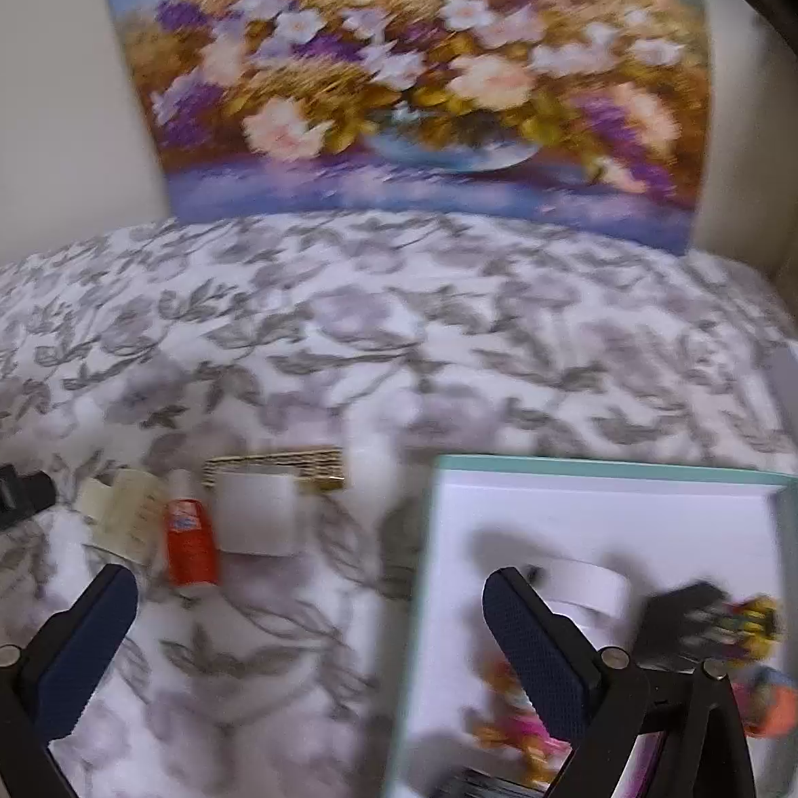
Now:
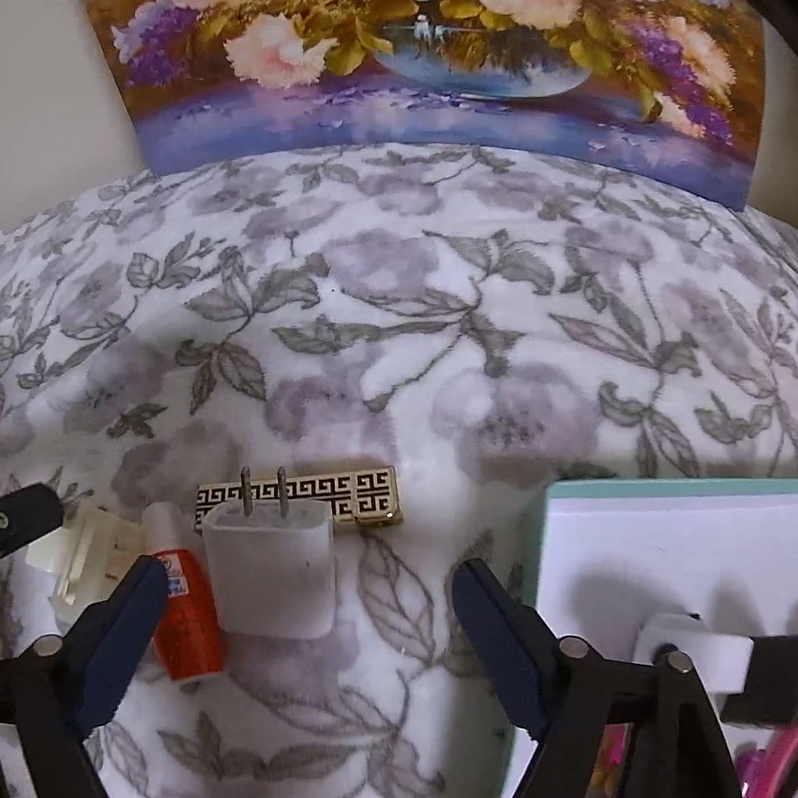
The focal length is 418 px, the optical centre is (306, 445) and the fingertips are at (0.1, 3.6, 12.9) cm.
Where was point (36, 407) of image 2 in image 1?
[81, 404]
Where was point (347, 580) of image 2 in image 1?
[308, 526]
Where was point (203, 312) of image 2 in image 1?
[217, 341]
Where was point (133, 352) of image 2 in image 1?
[163, 368]
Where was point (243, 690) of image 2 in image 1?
[229, 604]
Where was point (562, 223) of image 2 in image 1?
[498, 278]
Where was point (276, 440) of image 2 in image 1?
[266, 432]
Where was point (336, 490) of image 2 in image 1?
[303, 461]
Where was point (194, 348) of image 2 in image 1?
[210, 368]
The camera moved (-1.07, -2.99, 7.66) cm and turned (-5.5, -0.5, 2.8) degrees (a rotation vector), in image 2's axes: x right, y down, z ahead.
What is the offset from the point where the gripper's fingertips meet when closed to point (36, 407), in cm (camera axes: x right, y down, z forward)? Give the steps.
In image 1: (81, 404)
Lens distortion: too large to triangulate
Depth by eye ≈ 21.8 cm
Right of the camera ≈ -16.7 cm
Down from the camera ≈ -2.4 cm
Offset = (right, down, depth) - fingertips = (-16.7, -2.4, 21.8) - (0.1, 3.6, 12.9) = (-16.8, -6.0, 8.9) cm
If I closed now, would that point be between the fingertips? no
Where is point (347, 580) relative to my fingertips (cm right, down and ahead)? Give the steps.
In image 1: (308, 526)
Lens distortion: small
Corrected for the turn = (308, 526) rotated by (5.5, 0.5, -2.8) degrees = (315, 485)
Disparity in y = 485 - 580 = -95 px
Pixels from centre = 485 - 445 = 40 px
Depth = (focal length × move down - pixels from centre × move ahead) / disparity = (418 × (-2.99) - 40 × 7.66) / (-95) = (-1249.82 - 306.4) / (-95) = -1556.22 / (-95) = 16.4 cm
Right of the camera ≈ 1.7 cm
Down from the camera ≈ 5.5 cm
Offset = (right, down, depth) - fingertips = (1.7, 5.5, 16.4) - (0.1, 3.6, 12.9) = (1.6, 1.9, 3.5) cm
If I closed now, would that point be between the fingertips? no
